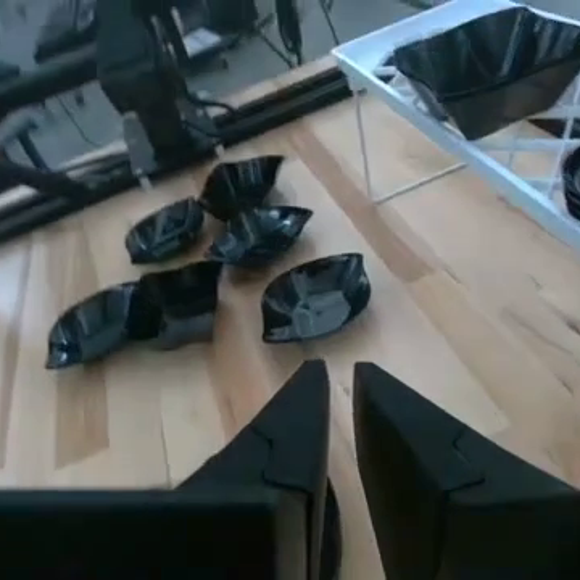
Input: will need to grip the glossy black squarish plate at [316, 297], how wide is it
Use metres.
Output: 0.089
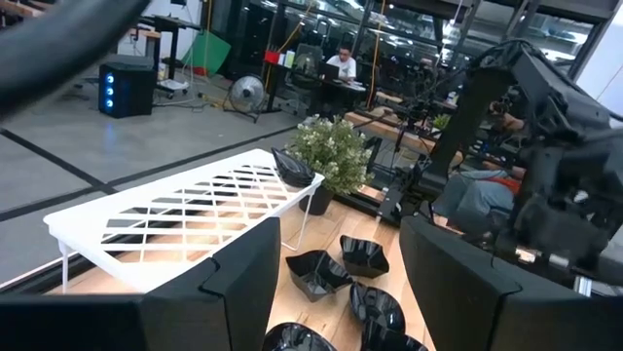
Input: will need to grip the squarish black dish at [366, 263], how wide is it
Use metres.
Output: 0.083
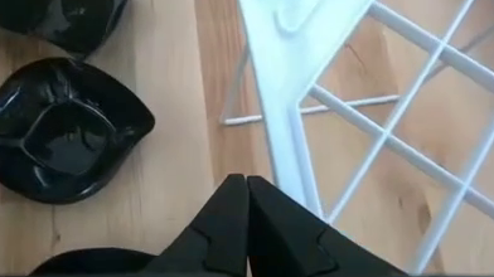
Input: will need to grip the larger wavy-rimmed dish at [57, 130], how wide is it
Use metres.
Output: 0.086
